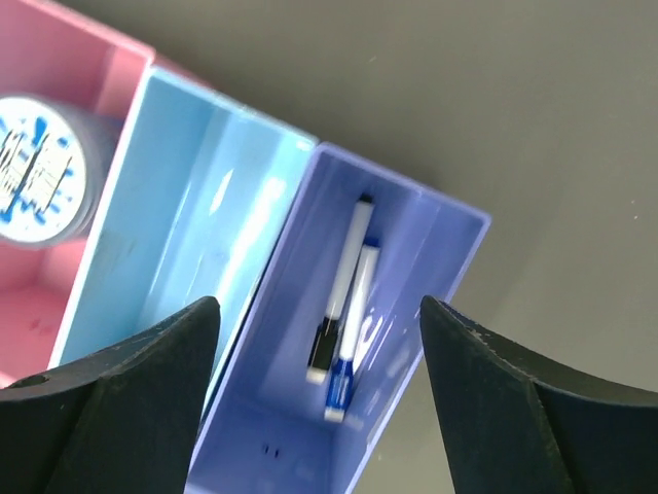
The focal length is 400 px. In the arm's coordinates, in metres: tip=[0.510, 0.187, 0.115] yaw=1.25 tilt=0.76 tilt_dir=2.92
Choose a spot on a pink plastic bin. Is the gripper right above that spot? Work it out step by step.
Pink plastic bin: pixel (60, 56)
Where the gripper would land: (333, 270)
Error right in the picture ≈ -0.130 m
Error up in the picture ≈ 0.108 m
Picture right, in the arm's axes = (cos(yaw), sin(yaw)) = (cos(1.25), sin(1.25)) = (0.315, 0.949)
Picture up, in the arm's axes = (-sin(yaw), cos(yaw)) = (-0.949, 0.315)
Move = error right · picture right + error up · picture up = -0.130 · (0.315, 0.949) + 0.108 · (-0.949, 0.315) = (-0.143, -0.089) m
Target = tip + move = (0.510, 0.187) + (-0.143, -0.089) = (0.367, 0.098) m
Length of the move = √((-0.143)² + (-0.089)²) = 0.168 m
Lined up (within 0.02 m)? 0.168 ≥ 0.02, so no
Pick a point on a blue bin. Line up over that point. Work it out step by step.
Blue bin: pixel (199, 192)
Where the gripper would land: (333, 270)
Error right in the picture ≈ -0.079 m
Error up in the picture ≈ 0.043 m
Picture right, in the arm's axes = (cos(yaw), sin(yaw)) = (cos(1.25), sin(1.25)) = (0.315, 0.949)
Picture up, in the arm's axes = (-sin(yaw), cos(yaw)) = (-0.949, 0.315)
Move = error right · picture right + error up · picture up = -0.079 · (0.315, 0.949) + 0.043 · (-0.949, 0.315) = (-0.066, -0.061) m
Target = tip + move = (0.510, 0.187) + (-0.066, -0.061) = (0.444, 0.126) m
Length of the move = √((-0.066)² + (-0.061)²) = 0.090 m
Lined up already (within 0.02 m)? 0.090 ≥ 0.02, so no
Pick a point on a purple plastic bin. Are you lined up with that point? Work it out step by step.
Purple plastic bin: pixel (268, 442)
Where the gripper would land: (333, 270)
Error right in the picture ≈ -0.035 m
Error up in the picture ≈ -0.097 m
Picture right, in the arm's axes = (cos(yaw), sin(yaw)) = (cos(1.25), sin(1.25)) = (0.315, 0.949)
Picture up, in the arm's axes = (-sin(yaw), cos(yaw)) = (-0.949, 0.315)
Move = error right · picture right + error up · picture up = -0.035 · (0.315, 0.949) + (-0.097) · (-0.949, 0.315) = (0.081, -0.064) m
Target = tip + move = (0.510, 0.187) + (0.081, -0.064) = (0.591, 0.123) m
Length of the move = √(0.081² + (-0.064)²) = 0.103 m
Lined up (within 0.02 m)? 0.103 ≥ 0.02, so no
